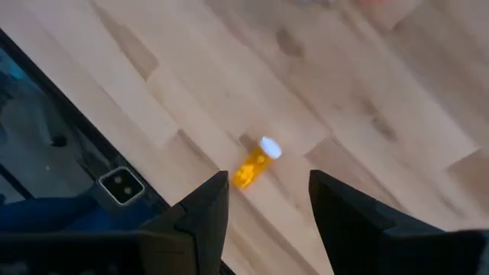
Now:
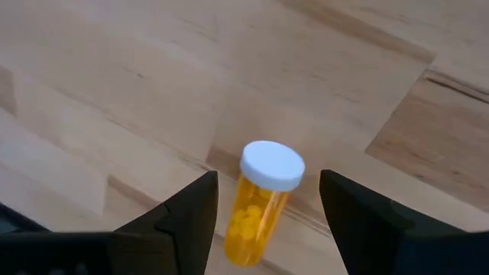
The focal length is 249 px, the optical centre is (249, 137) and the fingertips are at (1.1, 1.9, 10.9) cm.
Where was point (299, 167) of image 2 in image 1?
[279, 152]
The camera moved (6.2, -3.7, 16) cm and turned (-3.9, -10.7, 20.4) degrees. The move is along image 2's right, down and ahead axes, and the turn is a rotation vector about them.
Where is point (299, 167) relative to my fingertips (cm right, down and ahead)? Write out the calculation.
In image 1: (279, 152)
Lens distortion: small
With the camera's turn undone = (279, 152) rotated by (3.9, 10.7, -20.4) degrees = (327, 115)
Shift in y = 115 - 167 = -52 px
Pixels from centre = 115 - 137 = -22 px
Depth = (focal length · move down - pixels from centre · move ahead) / shift = (249 · (-3.7) - (-22) · 16) / (-52) = (-921.3 - (-352)) / (-52) = -569.3 / (-52) = 10.9 cm
Right of the camera = (x - centre x) · depth / focal length = (299 - 249) · 10.9 / 249 = 2.2 cm
Down from the camera = (y - centre y) · depth / focal length = (167 - 137) · 10.9 / 249 = 1.3 cm
Offset = (right, down, depth) - fingertips = (2.2, 1.3, 10.9) - (1.1, 1.9, 10.9) = (1.1, -0.6, 0.0) cm
Between the fingers? yes
